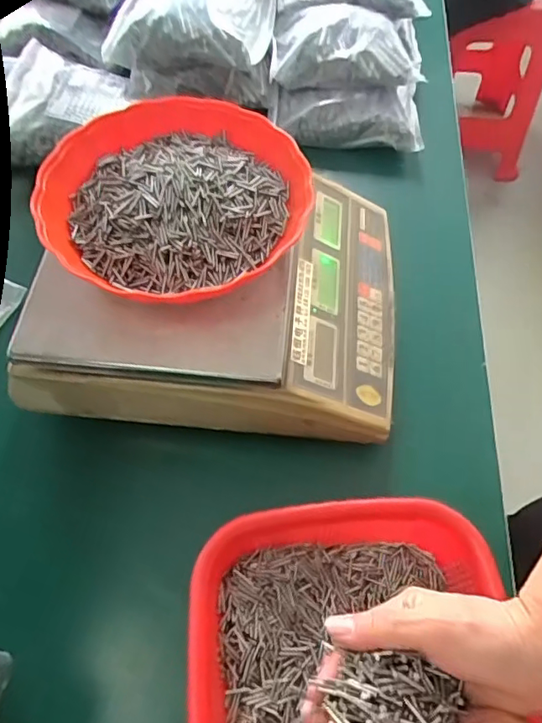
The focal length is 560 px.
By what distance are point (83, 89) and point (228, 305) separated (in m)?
0.380

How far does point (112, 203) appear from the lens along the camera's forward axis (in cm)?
44.1

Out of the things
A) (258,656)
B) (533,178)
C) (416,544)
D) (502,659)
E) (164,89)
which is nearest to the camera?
(502,659)

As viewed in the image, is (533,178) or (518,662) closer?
(518,662)

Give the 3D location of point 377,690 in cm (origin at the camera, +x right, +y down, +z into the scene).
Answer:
(5.4, 16.8, 28.3)

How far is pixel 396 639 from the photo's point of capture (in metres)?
0.291

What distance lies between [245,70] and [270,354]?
1.378ft

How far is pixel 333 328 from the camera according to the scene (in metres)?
0.473

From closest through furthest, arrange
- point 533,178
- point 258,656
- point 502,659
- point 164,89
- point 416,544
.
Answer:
point 502,659, point 258,656, point 416,544, point 164,89, point 533,178

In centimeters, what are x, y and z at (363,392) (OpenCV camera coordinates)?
(7.7, 2.5, 46.2)

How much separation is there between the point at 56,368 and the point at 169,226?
13.8 centimetres

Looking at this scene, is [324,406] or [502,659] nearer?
[502,659]

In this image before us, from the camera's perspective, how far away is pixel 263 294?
1.451 feet

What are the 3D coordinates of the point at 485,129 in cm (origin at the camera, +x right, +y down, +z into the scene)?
(60.1, -65.0, 156.0)

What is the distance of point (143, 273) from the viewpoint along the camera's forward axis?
426 millimetres

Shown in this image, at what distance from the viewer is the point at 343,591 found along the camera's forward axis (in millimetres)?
420

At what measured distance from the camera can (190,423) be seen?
18.53 inches

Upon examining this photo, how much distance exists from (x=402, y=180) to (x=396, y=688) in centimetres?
55.7

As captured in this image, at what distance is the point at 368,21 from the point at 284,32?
9.8 centimetres

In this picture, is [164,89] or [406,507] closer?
[406,507]

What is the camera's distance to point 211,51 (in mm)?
634

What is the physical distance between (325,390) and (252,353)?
0.232 feet

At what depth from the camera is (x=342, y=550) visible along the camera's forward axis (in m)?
0.434
